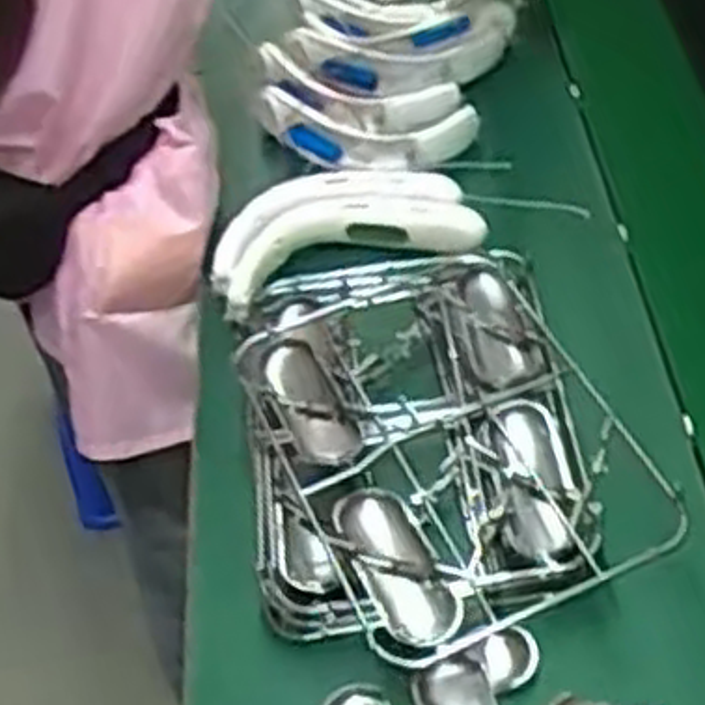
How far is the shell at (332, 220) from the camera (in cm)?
112.5
